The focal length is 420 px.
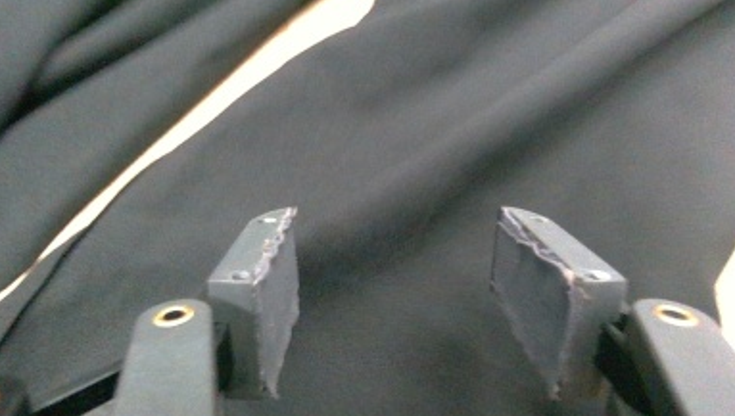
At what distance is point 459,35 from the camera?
196 mm

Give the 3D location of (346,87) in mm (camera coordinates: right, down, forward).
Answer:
(-10, -55, 192)

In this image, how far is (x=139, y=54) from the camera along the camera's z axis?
212 millimetres

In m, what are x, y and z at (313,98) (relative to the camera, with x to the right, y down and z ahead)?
(-0.025, -0.050, 0.192)

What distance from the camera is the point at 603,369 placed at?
2.77 inches

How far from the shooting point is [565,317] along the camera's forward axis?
2.92 inches

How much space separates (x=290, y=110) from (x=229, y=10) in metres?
0.069

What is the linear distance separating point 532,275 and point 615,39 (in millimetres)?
146

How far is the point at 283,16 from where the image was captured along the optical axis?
21.5 cm

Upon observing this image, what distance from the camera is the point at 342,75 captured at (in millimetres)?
193

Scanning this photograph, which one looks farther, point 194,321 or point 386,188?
point 386,188

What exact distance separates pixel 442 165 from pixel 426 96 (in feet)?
0.132

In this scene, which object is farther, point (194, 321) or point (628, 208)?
point (628, 208)

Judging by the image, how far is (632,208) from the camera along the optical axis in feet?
0.518

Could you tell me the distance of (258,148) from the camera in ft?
0.615

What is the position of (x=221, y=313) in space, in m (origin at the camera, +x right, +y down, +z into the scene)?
(-0.024, 0.018, 0.069)

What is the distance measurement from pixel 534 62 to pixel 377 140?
3.11 inches

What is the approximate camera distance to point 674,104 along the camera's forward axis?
17.1 centimetres

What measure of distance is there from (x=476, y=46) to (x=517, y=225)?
5.14 inches

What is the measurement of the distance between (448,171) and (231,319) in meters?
0.118

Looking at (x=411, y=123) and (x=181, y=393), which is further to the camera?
(x=411, y=123)
